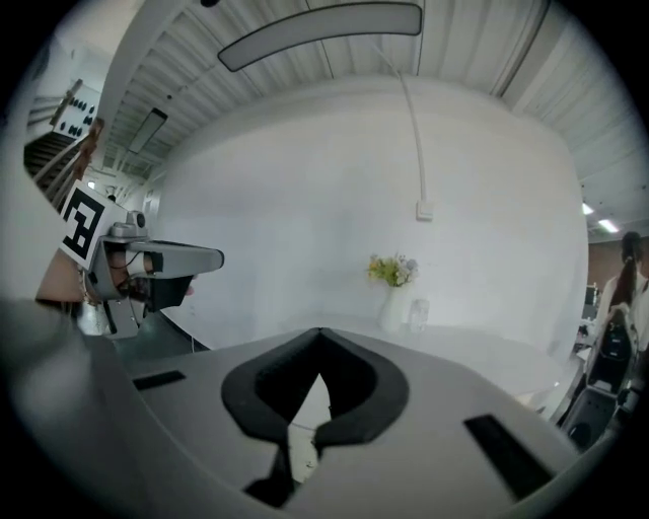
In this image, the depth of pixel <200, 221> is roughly 117.4 cm.
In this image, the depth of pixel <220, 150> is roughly 116.3 cm.
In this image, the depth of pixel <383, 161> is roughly 77.6 cm.
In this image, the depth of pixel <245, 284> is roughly 99.4 cm.
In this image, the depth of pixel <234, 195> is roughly 105.5 cm.
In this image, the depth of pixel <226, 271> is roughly 105.2 cm.
